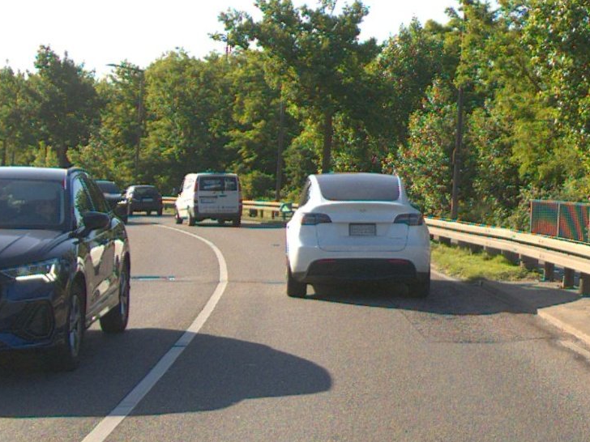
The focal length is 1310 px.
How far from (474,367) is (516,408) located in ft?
6.45

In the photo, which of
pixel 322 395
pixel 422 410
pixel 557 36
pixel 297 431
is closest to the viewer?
pixel 297 431

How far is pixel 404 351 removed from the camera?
11561 mm

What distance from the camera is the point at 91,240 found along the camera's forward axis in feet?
37.9

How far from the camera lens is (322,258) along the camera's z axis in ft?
54.2

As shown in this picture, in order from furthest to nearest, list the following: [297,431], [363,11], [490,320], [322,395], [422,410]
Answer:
[363,11]
[490,320]
[322,395]
[422,410]
[297,431]

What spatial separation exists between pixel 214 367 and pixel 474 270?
10.2m

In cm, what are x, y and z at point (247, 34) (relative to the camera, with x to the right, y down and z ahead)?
(-166, -628, 4657)

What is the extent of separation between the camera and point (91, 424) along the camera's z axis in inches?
328

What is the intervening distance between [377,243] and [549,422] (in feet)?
27.6

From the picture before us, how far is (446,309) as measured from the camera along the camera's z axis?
1589 cm

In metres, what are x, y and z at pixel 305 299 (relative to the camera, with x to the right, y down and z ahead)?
(0.14, 0.97, 17.15)

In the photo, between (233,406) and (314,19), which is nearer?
(233,406)

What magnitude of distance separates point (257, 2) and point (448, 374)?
39.4 metres

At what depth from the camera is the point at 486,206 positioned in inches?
1708

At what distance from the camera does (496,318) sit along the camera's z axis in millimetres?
14499

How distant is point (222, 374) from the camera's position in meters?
10.4

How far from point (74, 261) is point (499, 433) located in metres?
4.58

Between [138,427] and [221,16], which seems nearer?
[138,427]

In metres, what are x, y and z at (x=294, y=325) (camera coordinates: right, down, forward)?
(0.00, 1.04, 13.80)

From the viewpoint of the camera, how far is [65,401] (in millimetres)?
9214

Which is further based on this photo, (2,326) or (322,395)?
(2,326)

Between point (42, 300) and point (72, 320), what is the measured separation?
0.29 m
